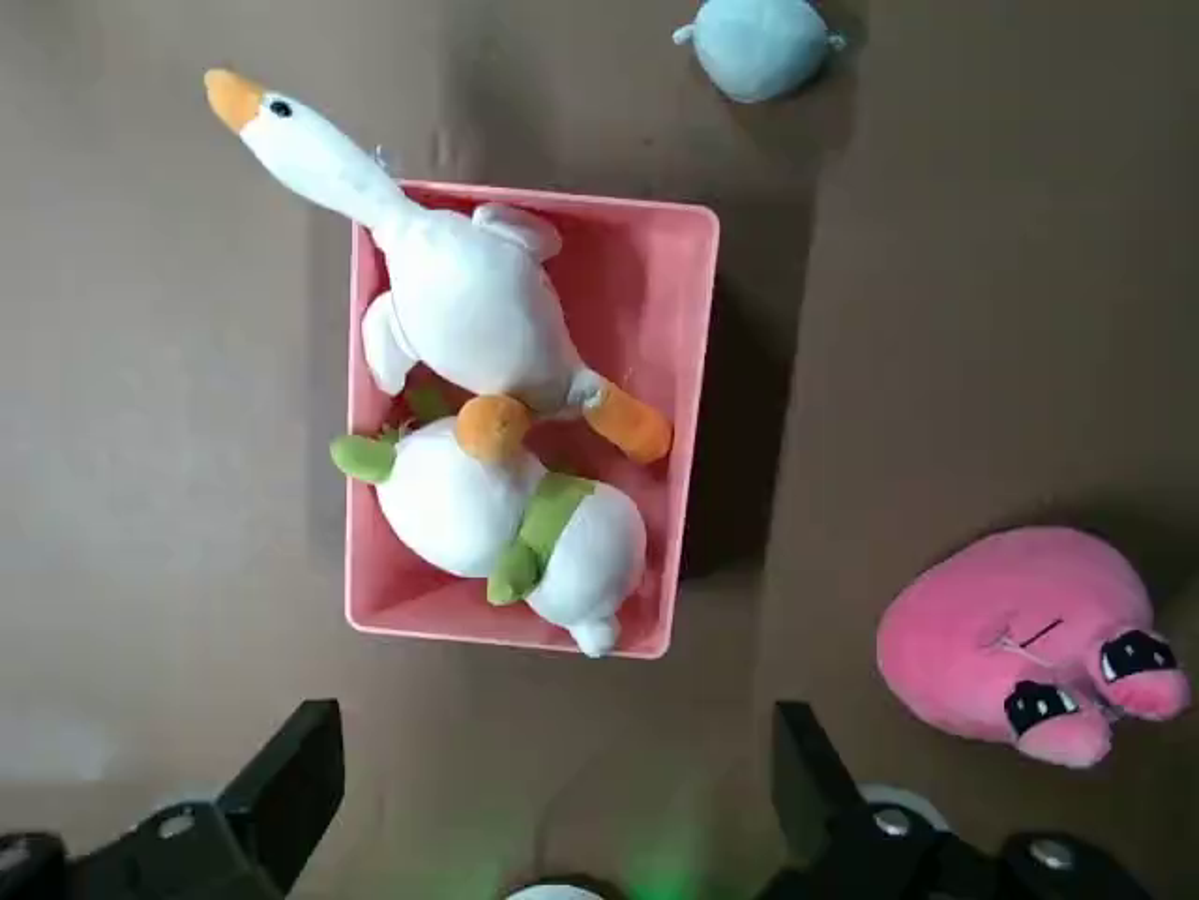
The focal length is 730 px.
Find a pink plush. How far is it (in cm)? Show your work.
Location: (1021, 642)
Endpoints: (921, 719), (1144, 588)
Size in the image = √((1144 − 921)² + (719 − 588)²) = 259 px
Physical size ≈ 18.2 cm
Distance = focal length × physical size ÷ size in the image = 730 × 18.2 ÷ 259 = 51.3 cm
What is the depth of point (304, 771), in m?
0.12
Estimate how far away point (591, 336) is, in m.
0.58
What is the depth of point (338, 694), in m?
0.66
